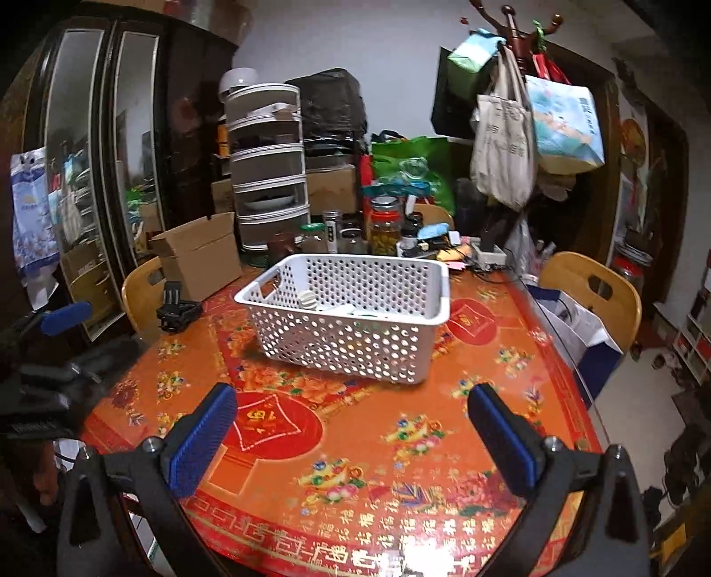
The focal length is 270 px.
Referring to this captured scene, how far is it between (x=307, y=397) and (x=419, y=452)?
0.177 m

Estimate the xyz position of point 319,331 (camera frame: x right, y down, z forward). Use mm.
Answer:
(-44, 35, 354)

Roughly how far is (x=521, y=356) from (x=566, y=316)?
1.095ft

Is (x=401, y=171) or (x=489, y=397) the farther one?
(x=401, y=171)

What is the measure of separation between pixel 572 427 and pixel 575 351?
0.290 metres

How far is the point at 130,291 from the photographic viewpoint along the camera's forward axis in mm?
598

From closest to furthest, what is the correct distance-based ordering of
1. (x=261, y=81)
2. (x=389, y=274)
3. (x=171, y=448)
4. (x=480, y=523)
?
(x=171, y=448) → (x=480, y=523) → (x=389, y=274) → (x=261, y=81)

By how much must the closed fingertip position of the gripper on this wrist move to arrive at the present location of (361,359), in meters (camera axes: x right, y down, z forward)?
(0.011, 0.038, 0.238)

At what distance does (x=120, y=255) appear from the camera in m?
0.728

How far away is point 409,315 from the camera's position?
0.526 metres

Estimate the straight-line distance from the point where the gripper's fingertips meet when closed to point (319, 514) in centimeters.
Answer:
21.1

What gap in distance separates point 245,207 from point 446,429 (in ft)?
2.676

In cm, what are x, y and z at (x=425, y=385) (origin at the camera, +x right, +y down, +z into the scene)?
(10.7, 11.9, 38.2)

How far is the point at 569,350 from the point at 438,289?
38.0 cm

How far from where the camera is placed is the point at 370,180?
125.6 centimetres

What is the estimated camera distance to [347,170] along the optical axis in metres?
1.081

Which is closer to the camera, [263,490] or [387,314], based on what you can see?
[263,490]

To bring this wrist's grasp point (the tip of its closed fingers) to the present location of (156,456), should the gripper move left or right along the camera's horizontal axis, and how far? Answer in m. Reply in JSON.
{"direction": "left", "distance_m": 0.061}

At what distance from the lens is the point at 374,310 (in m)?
0.546

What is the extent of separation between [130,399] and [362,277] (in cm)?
50.8

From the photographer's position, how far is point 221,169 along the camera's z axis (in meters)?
1.190

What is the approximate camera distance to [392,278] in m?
0.508

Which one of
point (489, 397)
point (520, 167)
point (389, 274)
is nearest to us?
point (489, 397)

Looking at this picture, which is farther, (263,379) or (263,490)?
(263,379)

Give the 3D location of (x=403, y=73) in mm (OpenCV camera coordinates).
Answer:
(287, -1309, 1114)

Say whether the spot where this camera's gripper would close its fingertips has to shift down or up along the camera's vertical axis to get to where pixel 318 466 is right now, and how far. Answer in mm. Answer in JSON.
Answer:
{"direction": "down", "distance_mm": 153}

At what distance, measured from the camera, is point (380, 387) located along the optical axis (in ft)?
1.272
